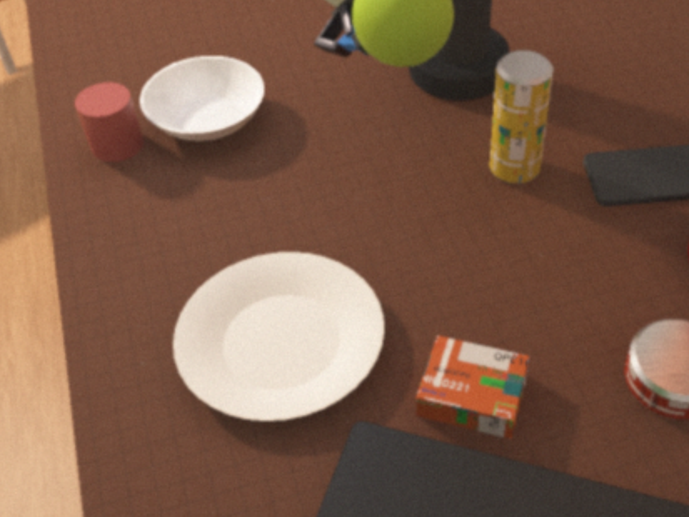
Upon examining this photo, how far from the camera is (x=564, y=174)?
0.939 meters

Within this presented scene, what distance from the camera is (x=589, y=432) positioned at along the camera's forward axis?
2.412 ft

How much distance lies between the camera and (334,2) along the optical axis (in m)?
0.731

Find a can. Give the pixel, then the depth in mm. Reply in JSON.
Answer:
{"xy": [519, 115], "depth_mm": 862}

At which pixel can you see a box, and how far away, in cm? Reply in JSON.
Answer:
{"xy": [472, 386], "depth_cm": 74.0}

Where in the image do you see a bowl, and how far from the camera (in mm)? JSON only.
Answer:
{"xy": [202, 97], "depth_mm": 1051}

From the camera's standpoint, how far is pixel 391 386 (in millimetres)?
780

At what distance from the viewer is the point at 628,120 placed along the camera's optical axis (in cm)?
98.9

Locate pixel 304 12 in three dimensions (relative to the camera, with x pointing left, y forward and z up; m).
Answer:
(0.049, 1.161, 0.311)

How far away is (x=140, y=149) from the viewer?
100.5 centimetres

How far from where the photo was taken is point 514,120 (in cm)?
86.8

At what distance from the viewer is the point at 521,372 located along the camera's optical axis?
745mm
